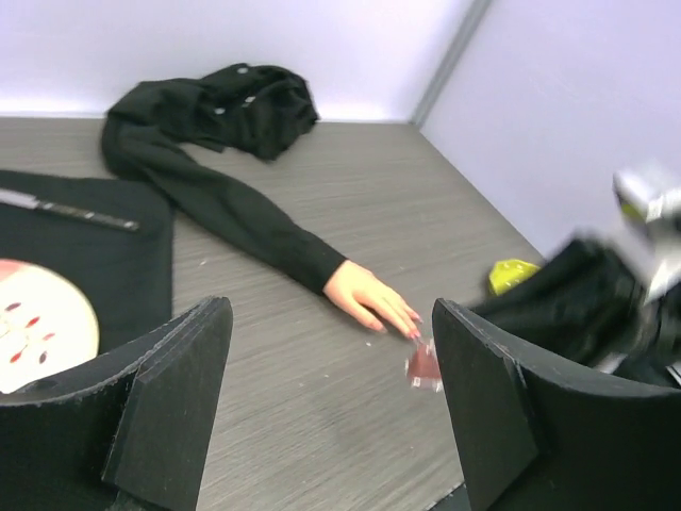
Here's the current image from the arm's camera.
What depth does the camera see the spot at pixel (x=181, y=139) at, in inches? 26.5 inches
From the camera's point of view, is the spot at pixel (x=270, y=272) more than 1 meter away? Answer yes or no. No
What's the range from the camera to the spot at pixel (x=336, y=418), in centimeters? 45.7 centimeters
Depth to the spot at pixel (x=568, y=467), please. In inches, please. 2.6 inches
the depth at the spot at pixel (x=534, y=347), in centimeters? 9.9 centimeters
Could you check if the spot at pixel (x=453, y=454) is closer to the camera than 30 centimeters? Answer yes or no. No
